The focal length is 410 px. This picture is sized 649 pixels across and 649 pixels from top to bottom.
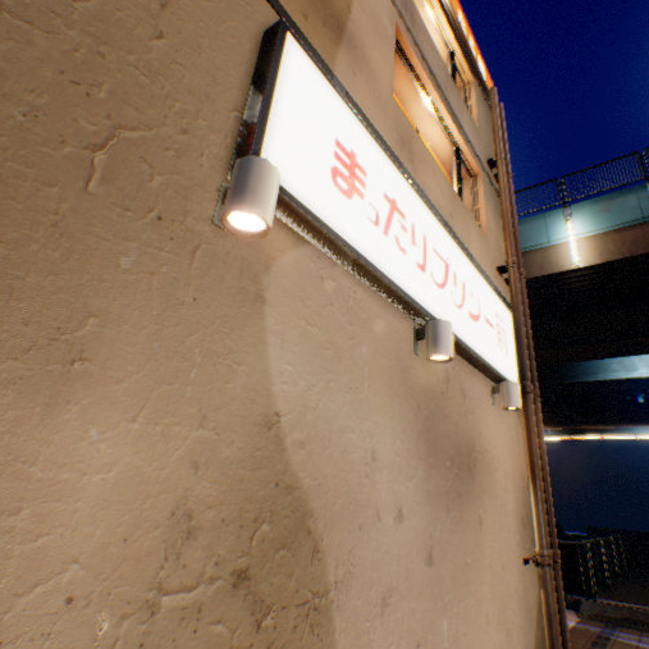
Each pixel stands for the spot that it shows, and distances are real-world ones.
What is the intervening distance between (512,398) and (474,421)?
946mm

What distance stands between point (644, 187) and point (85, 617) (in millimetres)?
16653

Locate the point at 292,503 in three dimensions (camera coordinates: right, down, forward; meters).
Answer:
(-0.19, 1.15, 2.73)

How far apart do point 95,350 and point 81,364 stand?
0.28 ft

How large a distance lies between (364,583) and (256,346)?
2.00 m

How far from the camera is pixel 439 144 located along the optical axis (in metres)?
7.86

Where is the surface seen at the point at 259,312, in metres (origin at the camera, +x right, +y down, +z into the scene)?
(-0.42, -0.09, 2.76)

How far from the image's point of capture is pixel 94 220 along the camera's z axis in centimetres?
201

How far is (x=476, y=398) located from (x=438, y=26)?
8.03m

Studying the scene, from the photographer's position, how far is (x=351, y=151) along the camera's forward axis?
11.9 feet

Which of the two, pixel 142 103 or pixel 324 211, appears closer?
pixel 142 103

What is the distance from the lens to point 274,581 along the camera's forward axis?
2522 mm

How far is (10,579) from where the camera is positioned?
5.27 feet

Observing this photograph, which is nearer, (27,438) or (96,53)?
(27,438)

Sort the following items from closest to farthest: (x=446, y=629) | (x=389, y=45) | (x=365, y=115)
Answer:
(x=446, y=629) → (x=365, y=115) → (x=389, y=45)

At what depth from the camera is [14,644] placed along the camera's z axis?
1.59m

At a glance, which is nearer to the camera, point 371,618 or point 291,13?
point 371,618

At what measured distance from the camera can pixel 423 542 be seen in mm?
3955

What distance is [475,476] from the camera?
5.28m

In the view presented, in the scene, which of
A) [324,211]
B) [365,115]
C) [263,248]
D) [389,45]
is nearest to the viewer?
[263,248]

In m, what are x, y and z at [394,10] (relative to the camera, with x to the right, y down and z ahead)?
(1.08, -4.78, 5.92)

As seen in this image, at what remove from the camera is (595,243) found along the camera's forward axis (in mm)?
12915

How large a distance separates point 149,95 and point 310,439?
7.84ft
